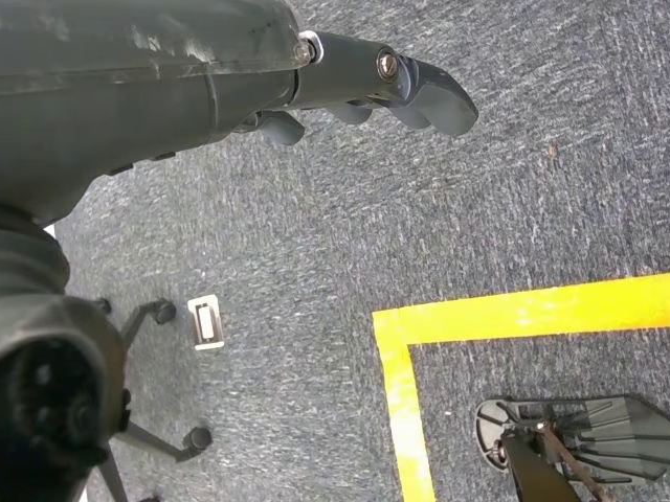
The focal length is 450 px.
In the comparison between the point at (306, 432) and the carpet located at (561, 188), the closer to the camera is the carpet located at (561, 188).
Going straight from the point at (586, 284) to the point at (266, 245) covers 22.2 inches.
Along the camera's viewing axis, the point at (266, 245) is 34.7 inches out.
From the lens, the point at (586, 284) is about 20.6 inches away.
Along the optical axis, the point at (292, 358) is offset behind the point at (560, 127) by 12.7 inches.
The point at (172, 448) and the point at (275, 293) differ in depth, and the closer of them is the point at (275, 293).
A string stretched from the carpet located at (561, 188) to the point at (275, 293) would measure 21.2 inches.
